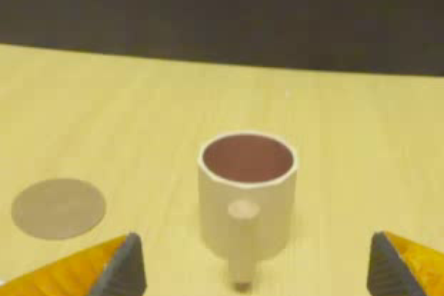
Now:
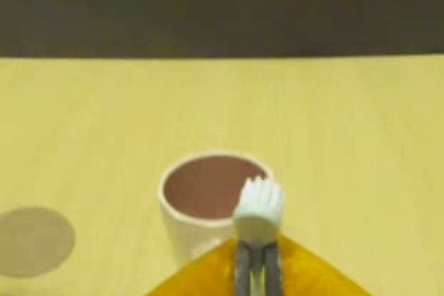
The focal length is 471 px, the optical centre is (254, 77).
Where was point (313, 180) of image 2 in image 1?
[325, 179]
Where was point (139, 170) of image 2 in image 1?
[166, 156]
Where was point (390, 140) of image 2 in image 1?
[391, 146]
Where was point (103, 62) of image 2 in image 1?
[133, 59]
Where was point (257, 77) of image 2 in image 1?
[275, 84]
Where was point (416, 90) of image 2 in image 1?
[417, 105]
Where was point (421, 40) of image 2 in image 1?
[427, 62]
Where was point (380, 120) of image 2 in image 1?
[383, 128]
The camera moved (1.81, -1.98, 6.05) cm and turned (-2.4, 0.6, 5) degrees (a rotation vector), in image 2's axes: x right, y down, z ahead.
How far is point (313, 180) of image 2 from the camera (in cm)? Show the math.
In image 1: (325, 179)
Lens distortion: too large to triangulate
Depth by eye ≈ 41.7 cm
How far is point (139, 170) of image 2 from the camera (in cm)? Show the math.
In image 1: (166, 156)
Lens distortion: too large to triangulate
Depth by eye ≈ 43.6 cm
